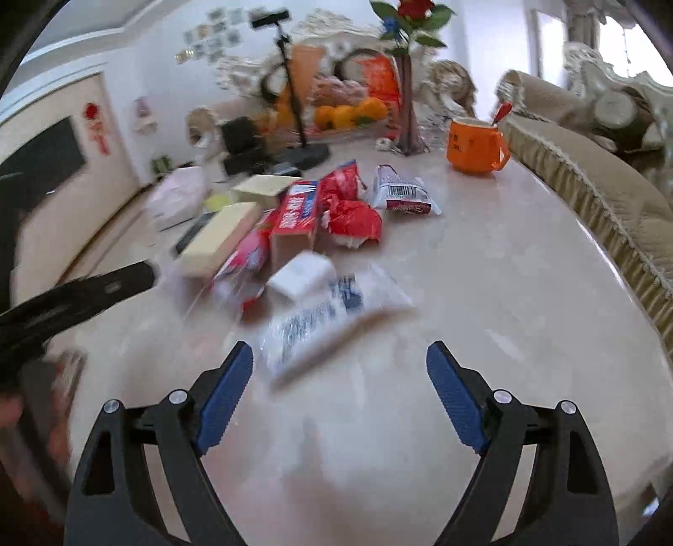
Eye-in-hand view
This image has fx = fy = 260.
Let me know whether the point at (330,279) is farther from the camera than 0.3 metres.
no
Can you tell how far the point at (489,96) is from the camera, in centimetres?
106.9 centimetres
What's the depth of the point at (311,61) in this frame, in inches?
20.7 inches
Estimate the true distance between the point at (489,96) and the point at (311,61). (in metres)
1.213 metres
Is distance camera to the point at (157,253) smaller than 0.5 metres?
yes
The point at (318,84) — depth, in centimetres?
66.2 centimetres
